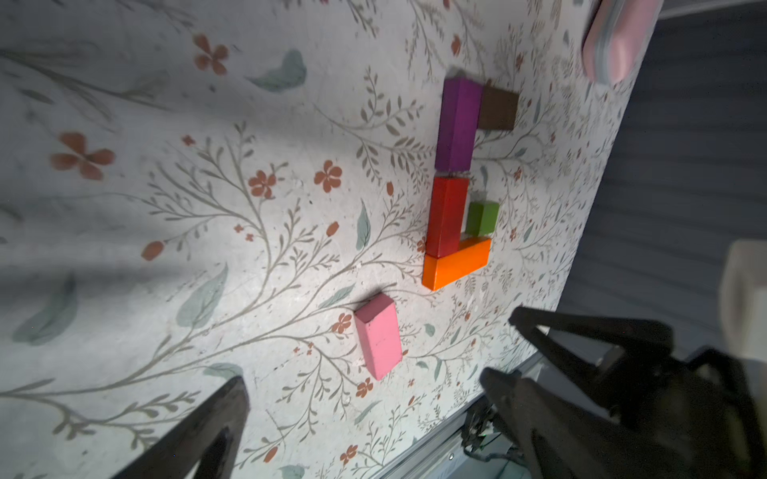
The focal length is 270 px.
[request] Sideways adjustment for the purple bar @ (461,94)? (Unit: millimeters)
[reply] The lateral shift required before the jaws line up with the purple bar @ (461,94) is 53mm right.
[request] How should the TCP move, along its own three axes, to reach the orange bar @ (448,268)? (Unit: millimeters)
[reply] The TCP reaches the orange bar @ (448,268) after a tool-frame translation of 57mm right, 38mm down and 134mm forward.
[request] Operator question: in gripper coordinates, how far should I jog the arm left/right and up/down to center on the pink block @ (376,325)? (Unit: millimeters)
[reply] The sideways and vertical offset from the gripper's axis to the pink block @ (376,325) is 4mm left and 46mm down.
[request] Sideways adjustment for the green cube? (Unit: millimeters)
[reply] The lateral shift required before the jaws line up with the green cube is 92mm right.
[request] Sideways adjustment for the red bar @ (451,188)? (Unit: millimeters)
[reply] The lateral shift required before the jaws line up with the red bar @ (451,188) is 52mm right.
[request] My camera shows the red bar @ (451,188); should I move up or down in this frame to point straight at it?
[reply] Seen from the hand camera, aiming at the red bar @ (451,188) calls for a shift up.
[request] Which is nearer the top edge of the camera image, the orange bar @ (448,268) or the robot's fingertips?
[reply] The orange bar @ (448,268) is closer to the top edge than the robot's fingertips.
